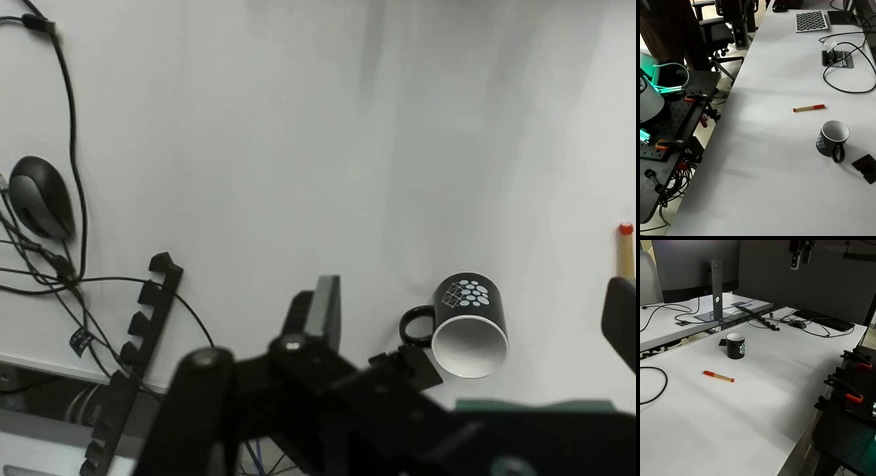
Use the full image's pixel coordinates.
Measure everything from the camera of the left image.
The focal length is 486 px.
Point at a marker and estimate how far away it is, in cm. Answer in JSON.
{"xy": [627, 254], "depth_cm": 55.9}
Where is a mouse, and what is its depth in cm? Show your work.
Location: (41, 198)
Opposite edges: (26, 156), (51, 239)
Span in pixels = √((51 − 26)² + (239 − 156)²) = 87 px
True span ≈ 11.3 cm
Distance from the camera = focal length × true span ÷ span in pixels = 486 × 11.3 ÷ 87 = 63.1 cm
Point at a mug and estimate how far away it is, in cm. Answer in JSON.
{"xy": [470, 298], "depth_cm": 55.0}
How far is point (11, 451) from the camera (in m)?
0.893
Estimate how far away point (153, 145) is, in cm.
61.2
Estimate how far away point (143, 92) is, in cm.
58.7
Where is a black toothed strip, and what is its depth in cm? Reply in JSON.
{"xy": [145, 338], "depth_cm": 72.4}
